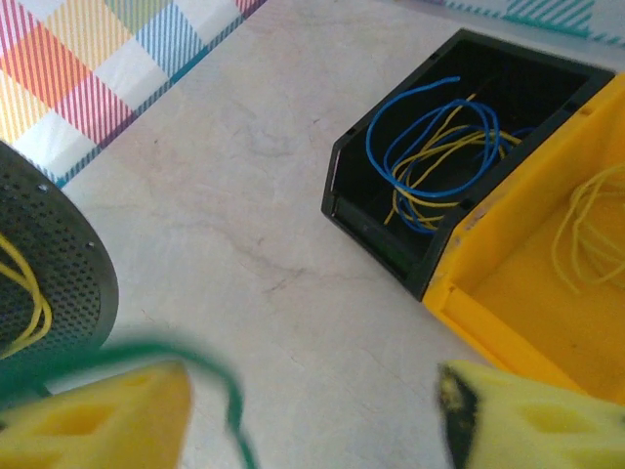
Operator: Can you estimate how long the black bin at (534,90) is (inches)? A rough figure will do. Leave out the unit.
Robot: 7
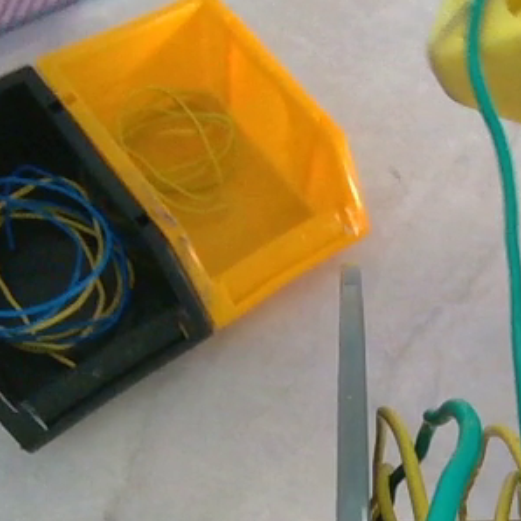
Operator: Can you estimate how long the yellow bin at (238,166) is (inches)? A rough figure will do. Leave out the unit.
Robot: 7
